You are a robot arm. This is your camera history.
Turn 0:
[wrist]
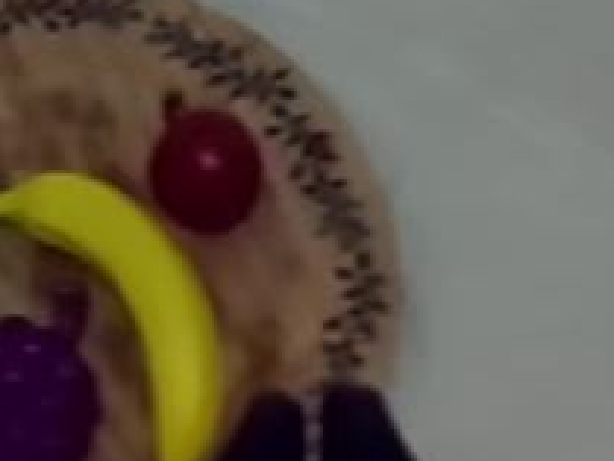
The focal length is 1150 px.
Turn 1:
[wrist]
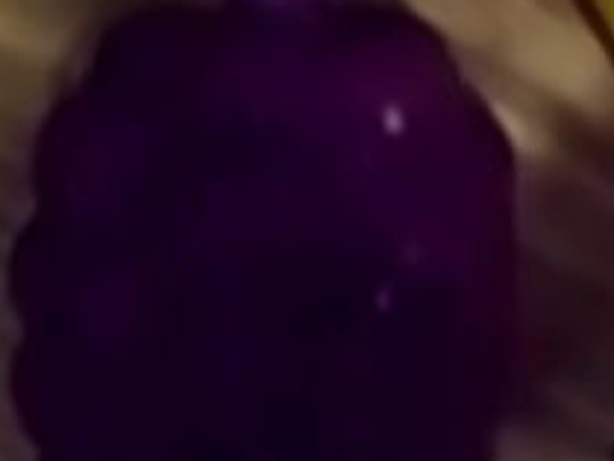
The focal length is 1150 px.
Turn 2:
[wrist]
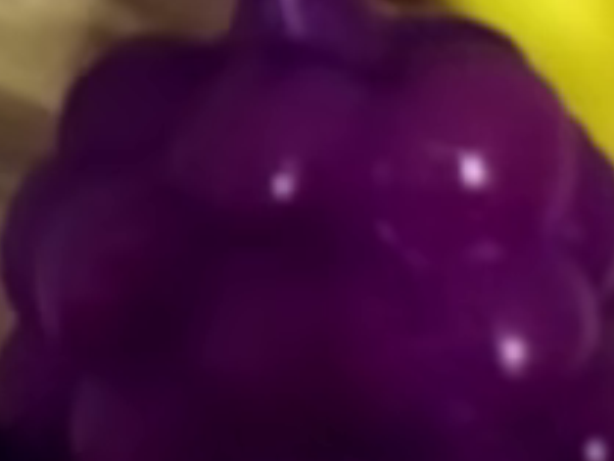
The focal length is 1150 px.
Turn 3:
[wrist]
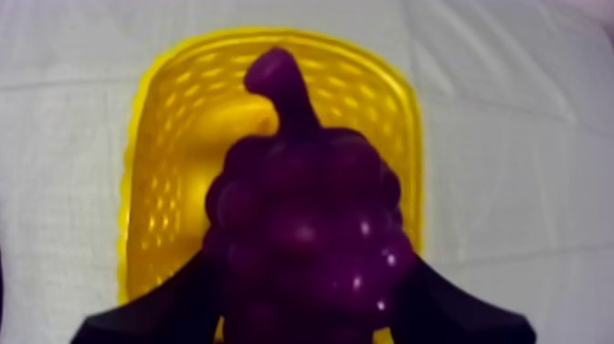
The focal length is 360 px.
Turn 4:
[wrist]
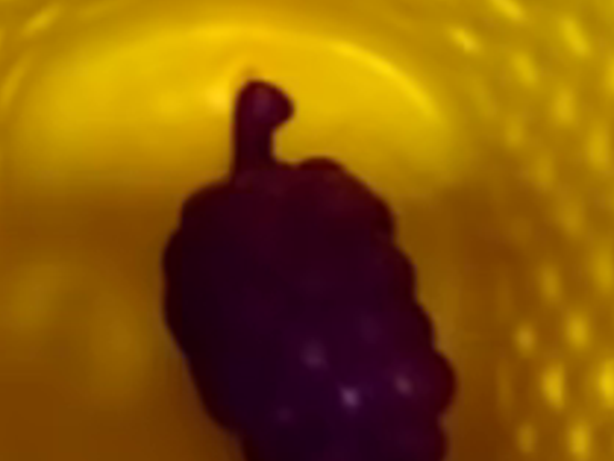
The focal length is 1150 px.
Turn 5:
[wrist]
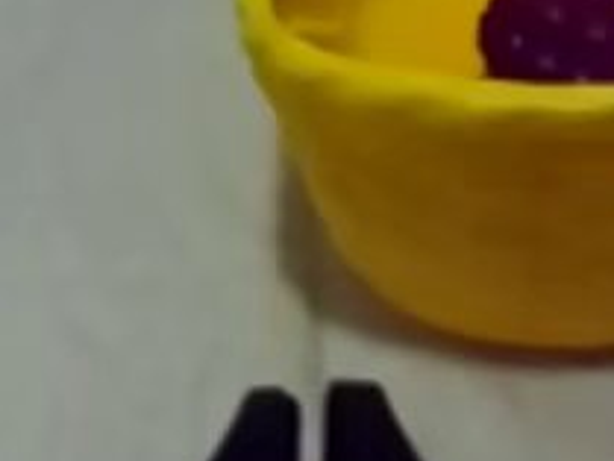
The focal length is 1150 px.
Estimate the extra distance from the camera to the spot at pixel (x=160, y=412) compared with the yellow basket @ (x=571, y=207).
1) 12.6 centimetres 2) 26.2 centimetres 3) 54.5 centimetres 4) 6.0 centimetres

4

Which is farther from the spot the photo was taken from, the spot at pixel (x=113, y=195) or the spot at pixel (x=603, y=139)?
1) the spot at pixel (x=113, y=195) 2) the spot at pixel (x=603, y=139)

1

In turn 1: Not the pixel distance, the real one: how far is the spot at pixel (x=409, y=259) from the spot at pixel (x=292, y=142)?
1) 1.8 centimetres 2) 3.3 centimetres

1

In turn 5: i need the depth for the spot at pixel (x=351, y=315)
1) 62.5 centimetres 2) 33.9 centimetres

2

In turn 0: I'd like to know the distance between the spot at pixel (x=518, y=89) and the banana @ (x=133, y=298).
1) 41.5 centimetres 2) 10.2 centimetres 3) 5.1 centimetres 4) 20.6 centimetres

4

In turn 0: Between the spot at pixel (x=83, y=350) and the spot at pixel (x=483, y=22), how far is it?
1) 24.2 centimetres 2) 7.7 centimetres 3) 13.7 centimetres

1

